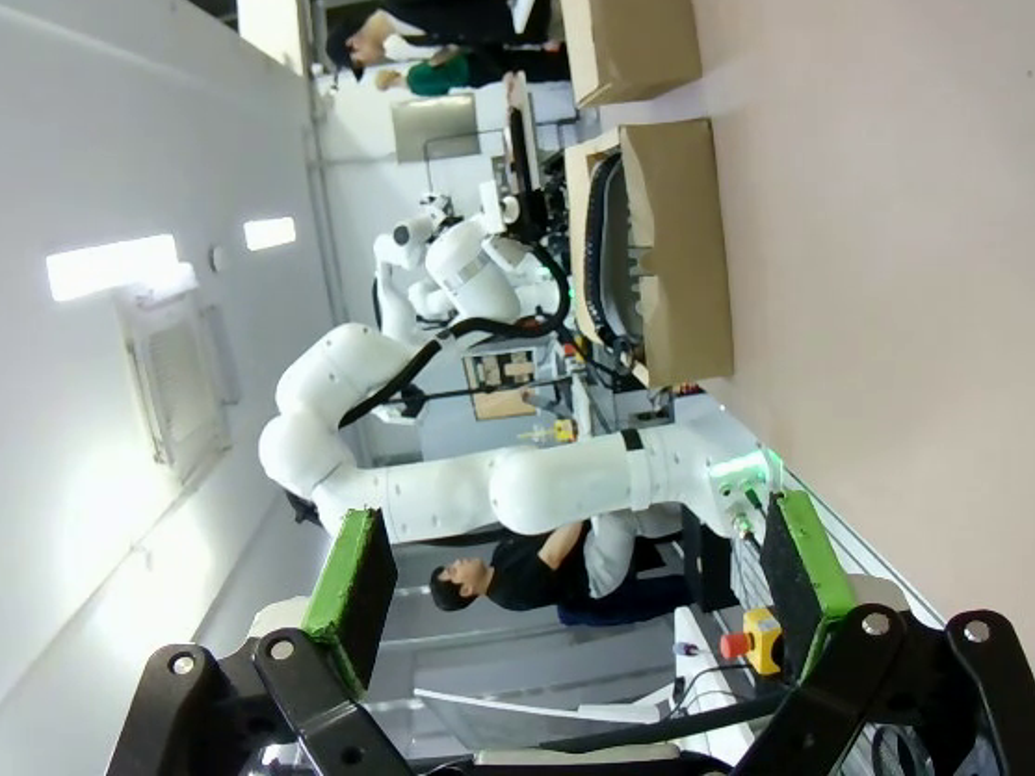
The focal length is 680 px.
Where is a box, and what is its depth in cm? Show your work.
Location: (669, 158)
Endpoints: (635, 127), (661, 384)
Size in pixels = sqrt((661 - 635)**2 + (384 - 127)**2) = 258 px
Actual size ~ 23.3 cm
Depth = focal length * actual size / size in pixels = 680 * 23.3 / 258 = 61.4 cm
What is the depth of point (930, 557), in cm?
32.1
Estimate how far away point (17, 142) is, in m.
1.752
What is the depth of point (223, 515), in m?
3.002
